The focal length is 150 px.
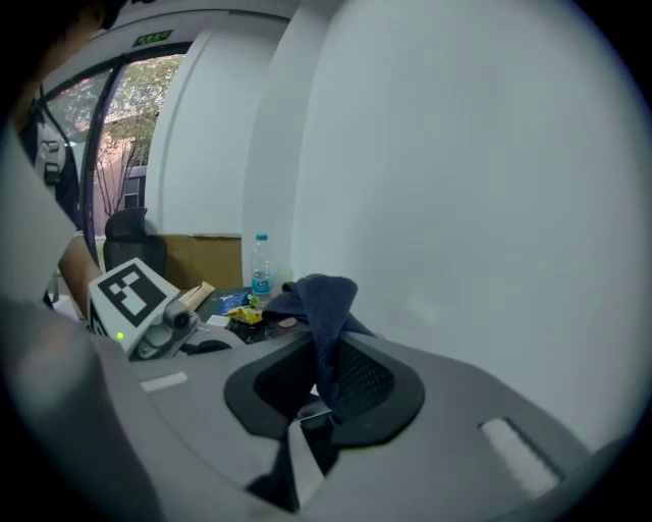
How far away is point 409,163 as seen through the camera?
16.3 cm

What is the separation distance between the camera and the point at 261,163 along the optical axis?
483mm

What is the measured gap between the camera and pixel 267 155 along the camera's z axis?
1.579 feet

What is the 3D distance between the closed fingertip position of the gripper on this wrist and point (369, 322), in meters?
0.15

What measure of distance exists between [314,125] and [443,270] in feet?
1.84

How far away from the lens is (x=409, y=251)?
6.83 inches

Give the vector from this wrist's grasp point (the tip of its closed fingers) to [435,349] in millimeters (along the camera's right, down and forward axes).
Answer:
(127, 48, 28)

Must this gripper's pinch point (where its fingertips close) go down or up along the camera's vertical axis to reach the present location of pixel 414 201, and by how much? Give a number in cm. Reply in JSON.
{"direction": "up", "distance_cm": 12.1}

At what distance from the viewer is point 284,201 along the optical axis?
55.9cm

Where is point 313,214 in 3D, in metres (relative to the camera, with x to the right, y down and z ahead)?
(-0.040, -0.123, 0.425)

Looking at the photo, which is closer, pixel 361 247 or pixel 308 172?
pixel 361 247

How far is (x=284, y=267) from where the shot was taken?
0.63 metres

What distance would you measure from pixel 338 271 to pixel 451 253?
212 millimetres

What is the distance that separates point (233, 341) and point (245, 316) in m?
0.20

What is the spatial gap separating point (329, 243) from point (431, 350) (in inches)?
10.69

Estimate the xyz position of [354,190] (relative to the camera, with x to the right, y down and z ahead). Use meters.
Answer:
(0.048, -0.124, 0.264)

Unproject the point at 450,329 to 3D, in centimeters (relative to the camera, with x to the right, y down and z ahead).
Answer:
(12.5, 7.3, 12.3)

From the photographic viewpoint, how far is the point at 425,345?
14.7 cm

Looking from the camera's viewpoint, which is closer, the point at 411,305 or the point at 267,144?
the point at 411,305

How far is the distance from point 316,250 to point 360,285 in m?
0.19

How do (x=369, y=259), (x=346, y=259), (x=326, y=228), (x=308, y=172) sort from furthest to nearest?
(x=308, y=172) → (x=326, y=228) → (x=346, y=259) → (x=369, y=259)

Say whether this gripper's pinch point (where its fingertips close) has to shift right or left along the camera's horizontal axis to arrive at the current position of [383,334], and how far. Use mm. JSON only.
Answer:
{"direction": "right", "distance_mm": 89}

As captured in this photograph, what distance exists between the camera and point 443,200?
0.13 meters

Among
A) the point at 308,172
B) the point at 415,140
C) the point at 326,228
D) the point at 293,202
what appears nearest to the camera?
the point at 415,140

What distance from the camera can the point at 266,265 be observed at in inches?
15.90

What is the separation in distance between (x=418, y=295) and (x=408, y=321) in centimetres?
3.8

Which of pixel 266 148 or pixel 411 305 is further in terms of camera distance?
pixel 266 148
